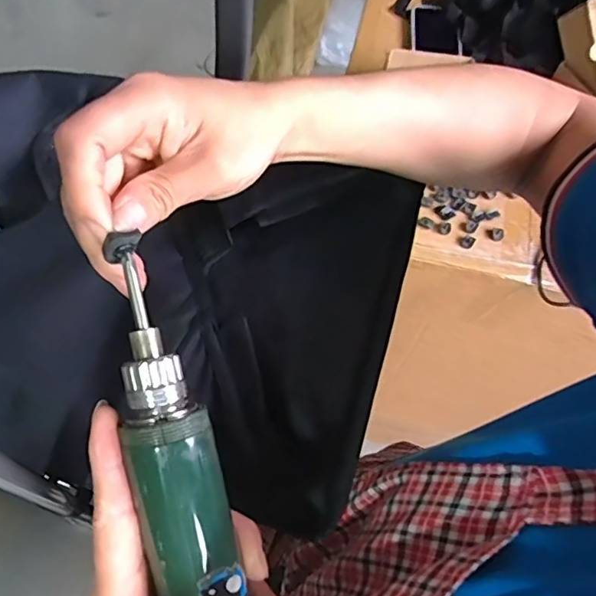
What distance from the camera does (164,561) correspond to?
21.4 centimetres

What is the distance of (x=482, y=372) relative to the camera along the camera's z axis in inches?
38.64

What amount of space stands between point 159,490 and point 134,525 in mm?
22

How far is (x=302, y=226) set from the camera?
432mm

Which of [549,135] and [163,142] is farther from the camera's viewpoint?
[549,135]

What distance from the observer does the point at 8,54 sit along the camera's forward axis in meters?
2.336

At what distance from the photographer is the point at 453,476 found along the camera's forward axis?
0.280 meters

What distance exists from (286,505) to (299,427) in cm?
5.0

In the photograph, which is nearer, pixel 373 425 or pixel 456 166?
pixel 456 166

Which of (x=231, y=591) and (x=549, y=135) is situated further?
(x=549, y=135)

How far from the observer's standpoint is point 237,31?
450 millimetres

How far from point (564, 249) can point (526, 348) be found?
571mm

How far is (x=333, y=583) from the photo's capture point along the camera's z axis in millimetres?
303

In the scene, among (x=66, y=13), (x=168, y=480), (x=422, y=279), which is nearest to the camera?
(x=168, y=480)

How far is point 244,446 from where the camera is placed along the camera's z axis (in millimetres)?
331

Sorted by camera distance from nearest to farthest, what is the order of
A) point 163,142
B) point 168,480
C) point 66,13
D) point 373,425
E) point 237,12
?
point 168,480, point 163,142, point 237,12, point 373,425, point 66,13

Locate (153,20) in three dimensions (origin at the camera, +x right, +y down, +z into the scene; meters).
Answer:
(-0.565, -1.048, 2.183)

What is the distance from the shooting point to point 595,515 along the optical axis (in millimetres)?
219

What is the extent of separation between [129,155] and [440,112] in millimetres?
191

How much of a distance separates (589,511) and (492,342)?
68.4 cm

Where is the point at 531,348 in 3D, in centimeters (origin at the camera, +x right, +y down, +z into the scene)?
(35.2, 8.4, 87.6)

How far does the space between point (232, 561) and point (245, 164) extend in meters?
0.182

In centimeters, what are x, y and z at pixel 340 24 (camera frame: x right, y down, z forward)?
(13.7, -96.5, 211.9)
